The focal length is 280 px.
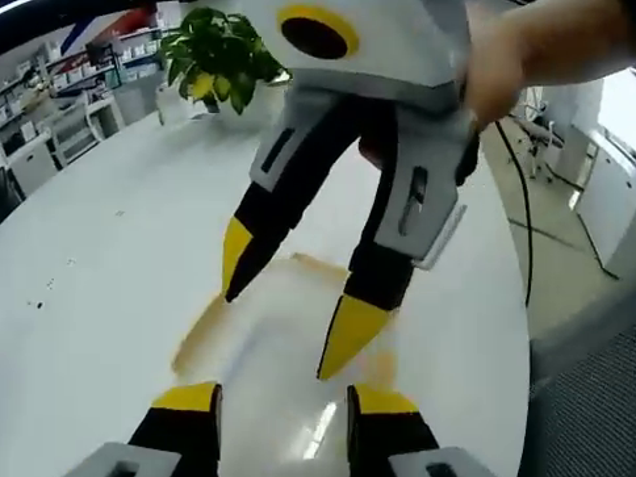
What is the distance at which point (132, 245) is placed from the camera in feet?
1.07

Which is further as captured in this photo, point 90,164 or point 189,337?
point 90,164

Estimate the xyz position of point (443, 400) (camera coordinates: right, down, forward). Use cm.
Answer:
(11.0, 13.2, 18.9)

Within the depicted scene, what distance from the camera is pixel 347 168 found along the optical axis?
0.46 m

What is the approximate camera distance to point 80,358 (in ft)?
0.64

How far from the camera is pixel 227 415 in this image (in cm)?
17.9

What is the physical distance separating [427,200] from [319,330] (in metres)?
0.18

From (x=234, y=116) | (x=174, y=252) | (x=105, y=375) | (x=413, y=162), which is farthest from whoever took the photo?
(x=234, y=116)

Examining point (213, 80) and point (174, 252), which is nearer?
point (174, 252)

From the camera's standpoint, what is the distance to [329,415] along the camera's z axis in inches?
7.25

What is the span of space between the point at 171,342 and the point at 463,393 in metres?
0.27

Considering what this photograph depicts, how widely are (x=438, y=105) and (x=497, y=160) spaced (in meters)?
3.13

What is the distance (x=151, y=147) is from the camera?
0.60 m

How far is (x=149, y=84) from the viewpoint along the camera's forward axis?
1714mm

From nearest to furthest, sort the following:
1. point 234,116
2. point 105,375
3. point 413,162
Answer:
point 413,162, point 105,375, point 234,116

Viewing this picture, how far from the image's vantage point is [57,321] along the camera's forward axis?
22.4cm

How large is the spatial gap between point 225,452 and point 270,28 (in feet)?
0.83

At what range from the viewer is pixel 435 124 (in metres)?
0.10

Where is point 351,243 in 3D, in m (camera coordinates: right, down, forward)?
(0.039, 0.006, 0.327)

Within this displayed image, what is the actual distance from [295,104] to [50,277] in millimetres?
442

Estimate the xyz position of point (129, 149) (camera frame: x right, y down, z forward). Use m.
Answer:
(-0.524, -0.266, 0.628)

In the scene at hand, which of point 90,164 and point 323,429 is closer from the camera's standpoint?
point 323,429

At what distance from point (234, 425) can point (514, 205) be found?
241.5 cm
